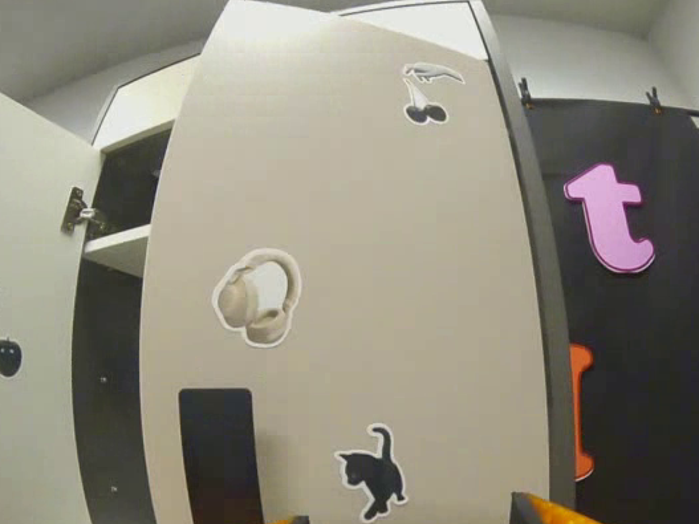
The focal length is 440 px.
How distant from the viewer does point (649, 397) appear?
0.625 m

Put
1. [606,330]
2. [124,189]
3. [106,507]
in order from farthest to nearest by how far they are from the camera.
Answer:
1. [606,330]
2. [124,189]
3. [106,507]

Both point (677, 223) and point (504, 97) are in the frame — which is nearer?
point (504, 97)

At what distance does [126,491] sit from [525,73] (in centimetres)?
186.2

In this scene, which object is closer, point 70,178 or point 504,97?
point 504,97

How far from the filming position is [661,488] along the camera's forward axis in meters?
0.550

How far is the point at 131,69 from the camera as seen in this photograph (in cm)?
184.6

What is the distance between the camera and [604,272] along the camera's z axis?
72.9 centimetres

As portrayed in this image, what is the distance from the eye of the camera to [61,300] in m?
0.415

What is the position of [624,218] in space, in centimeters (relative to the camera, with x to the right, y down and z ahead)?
(56.3, -12.7, 75.0)

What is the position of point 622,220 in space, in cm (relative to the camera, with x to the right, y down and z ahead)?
(55.9, -12.0, 74.9)

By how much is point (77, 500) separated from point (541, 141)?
3.644 feet

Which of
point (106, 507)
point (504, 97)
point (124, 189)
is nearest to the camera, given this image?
point (504, 97)

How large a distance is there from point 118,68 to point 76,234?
2.063 metres

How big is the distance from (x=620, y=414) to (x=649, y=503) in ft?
0.778

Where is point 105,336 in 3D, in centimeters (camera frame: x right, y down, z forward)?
(-32.8, 9.6, 49.0)

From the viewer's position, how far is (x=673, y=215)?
2.369 feet

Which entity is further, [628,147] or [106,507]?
[628,147]

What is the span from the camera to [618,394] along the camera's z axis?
647 millimetres

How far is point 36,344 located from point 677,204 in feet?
3.753

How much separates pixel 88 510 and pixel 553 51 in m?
2.174

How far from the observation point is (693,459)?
54.7 centimetres

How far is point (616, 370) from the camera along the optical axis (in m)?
0.663
